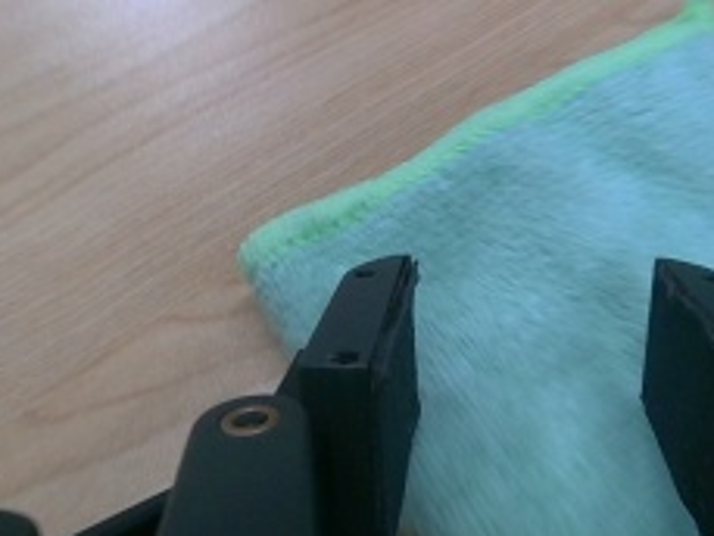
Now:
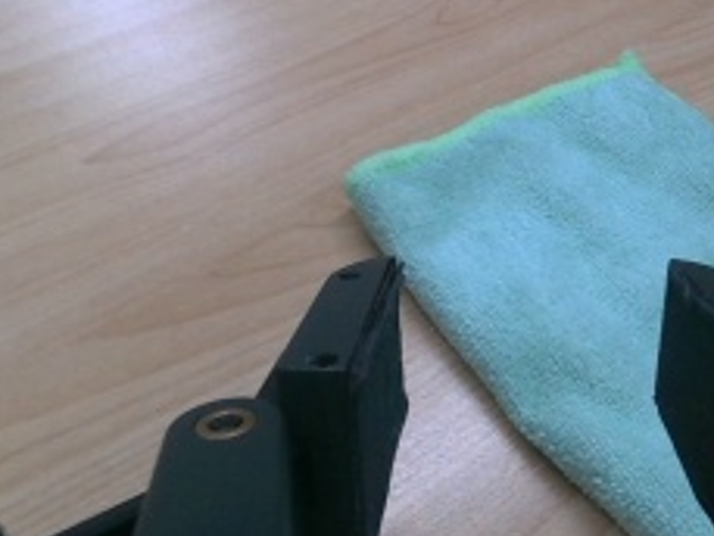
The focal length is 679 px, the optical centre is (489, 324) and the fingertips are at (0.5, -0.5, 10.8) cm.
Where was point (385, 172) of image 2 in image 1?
[301, 245]
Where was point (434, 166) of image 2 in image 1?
[385, 226]
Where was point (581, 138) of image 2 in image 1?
[628, 153]
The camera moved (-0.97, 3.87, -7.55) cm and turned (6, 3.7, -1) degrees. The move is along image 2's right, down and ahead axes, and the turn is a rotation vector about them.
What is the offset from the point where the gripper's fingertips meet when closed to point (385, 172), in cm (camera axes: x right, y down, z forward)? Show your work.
Match in image 1: (301, 245)
Lens distortion: small
With the camera's turn undone = (301, 245) rotated by (-6, -3.7, 1) degrees = (255, 312)
Shift in y = 312 - 172 = 140 px
Pixels from centre = 312 - 324 = -12 px
Depth = (focal length * move down - pixels from centre * move ahead) / shift = (679 * 3.87 - (-12) * (-7.55)) / 140 = (2627.73 - 90.6) / 140 = 2537.13 / 140 = 18.1 cm
Right of the camera = (x - centre x) * depth / focal length = (385 - 489) * 18.1 / 679 = -2.8 cm
Down from the camera = (y - centre y) * depth / focal length = (172 - 324) * 18.1 / 679 = -4.1 cm
Offset = (right, down, depth) - fingertips = (-2.8, -4.1, 18.1) - (0.5, -0.5, 10.8) = (-3.3, -3.6, 7.3) cm
Would closing now pinch that exact spot? no
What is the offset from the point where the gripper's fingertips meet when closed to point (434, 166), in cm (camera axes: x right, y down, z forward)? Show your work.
Match in image 1: (385, 226)
Lens distortion: small
With the camera's turn undone = (385, 226) rotated by (-6, -3.7, 1) degrees = (342, 295)
Shift in y = 295 - 166 = 129 px
Pixels from centre = 295 - 324 = -29 px
Depth = (focal length * move down - pixels from centre * move ahead) / shift = (679 * 3.87 - (-29) * (-7.55)) / 129 = (2627.73 - 218.95) / 129 = 2408.78 / 129 = 18.7 cm
Right of the camera = (x - centre x) * depth / focal length = (434 - 489) * 18.7 / 679 = -1.5 cm
Down from the camera = (y - centre y) * depth / focal length = (166 - 324) * 18.7 / 679 = -4.4 cm
Offset = (right, down, depth) - fingertips = (-1.5, -4.4, 18.7) - (0.5, -0.5, 10.8) = (-2.0, -3.9, 7.9) cm
Would closing now pinch that exact spot? no
